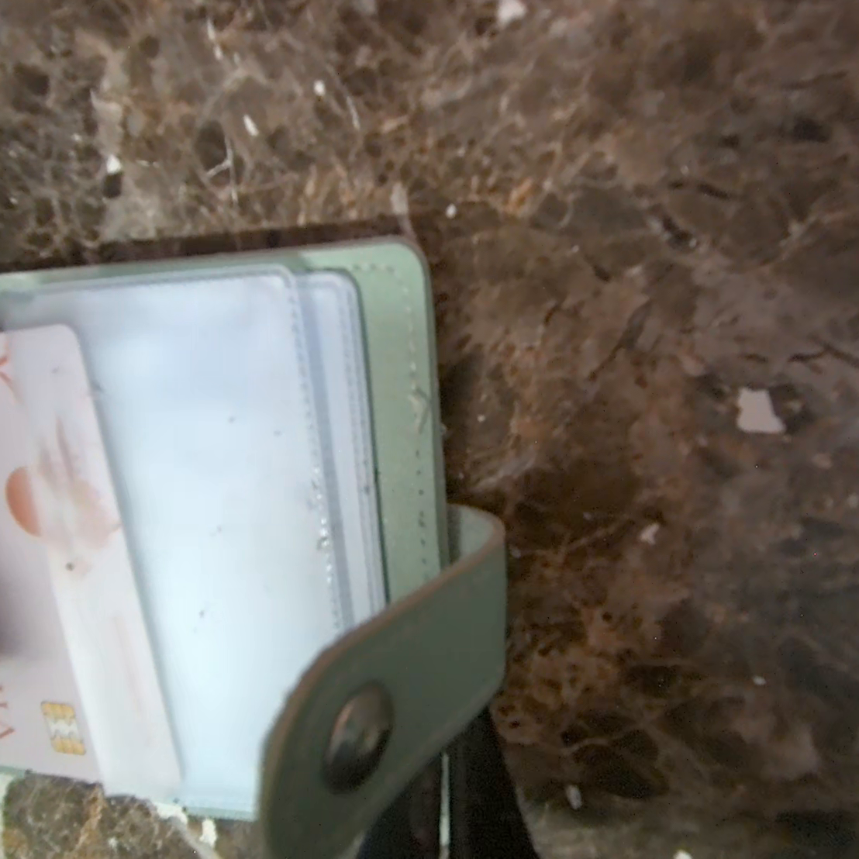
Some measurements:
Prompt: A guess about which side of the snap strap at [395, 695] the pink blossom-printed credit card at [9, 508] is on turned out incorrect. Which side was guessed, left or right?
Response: right

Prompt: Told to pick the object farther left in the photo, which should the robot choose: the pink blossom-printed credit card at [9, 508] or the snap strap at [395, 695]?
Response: the pink blossom-printed credit card

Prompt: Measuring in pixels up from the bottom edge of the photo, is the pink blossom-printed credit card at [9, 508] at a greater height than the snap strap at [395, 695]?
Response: yes

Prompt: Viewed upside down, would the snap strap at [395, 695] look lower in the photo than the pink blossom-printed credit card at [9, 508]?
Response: no

